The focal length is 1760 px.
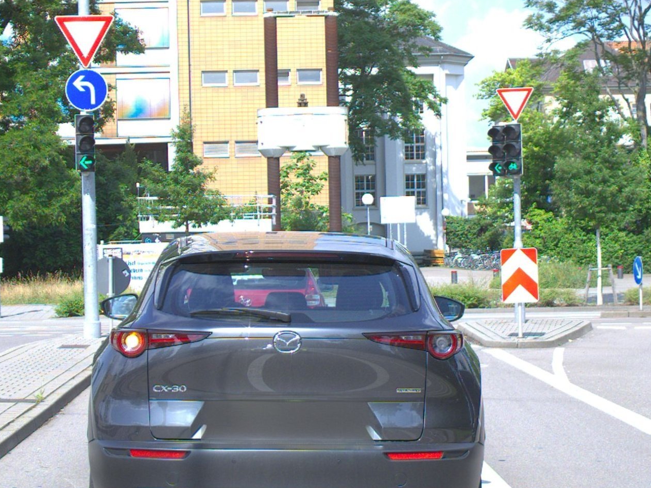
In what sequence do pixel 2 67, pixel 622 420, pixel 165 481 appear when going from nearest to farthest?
pixel 165 481
pixel 622 420
pixel 2 67

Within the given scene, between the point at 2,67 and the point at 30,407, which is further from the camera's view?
the point at 2,67

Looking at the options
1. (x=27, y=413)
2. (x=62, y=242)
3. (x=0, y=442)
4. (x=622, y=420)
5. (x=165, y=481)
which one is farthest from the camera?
(x=62, y=242)

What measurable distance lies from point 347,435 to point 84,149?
2679 inches

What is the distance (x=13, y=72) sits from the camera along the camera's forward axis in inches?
2559

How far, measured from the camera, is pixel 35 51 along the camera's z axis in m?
65.9

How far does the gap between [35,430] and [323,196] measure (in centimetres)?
6554

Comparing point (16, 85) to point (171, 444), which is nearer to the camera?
point (171, 444)

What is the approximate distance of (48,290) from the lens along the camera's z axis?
61293 millimetres

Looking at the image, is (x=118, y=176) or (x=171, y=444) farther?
(x=118, y=176)

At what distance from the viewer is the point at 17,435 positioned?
485 inches

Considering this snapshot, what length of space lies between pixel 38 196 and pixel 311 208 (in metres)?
15.1

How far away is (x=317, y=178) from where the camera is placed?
256ft

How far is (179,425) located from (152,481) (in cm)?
27

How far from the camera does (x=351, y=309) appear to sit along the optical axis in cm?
790

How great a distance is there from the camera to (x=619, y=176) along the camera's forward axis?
4995 cm

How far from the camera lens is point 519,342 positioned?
24.5 metres

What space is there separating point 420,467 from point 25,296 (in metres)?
55.1

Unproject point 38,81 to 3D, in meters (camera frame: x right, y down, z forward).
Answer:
(-10.61, -5.99, 64.94)

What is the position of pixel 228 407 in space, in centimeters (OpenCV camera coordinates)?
(-40, 67, 727)

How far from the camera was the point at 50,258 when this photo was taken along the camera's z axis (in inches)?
2757

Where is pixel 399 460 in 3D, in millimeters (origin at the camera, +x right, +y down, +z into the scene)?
(300, 875, 7189)

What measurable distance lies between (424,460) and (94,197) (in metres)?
58.8
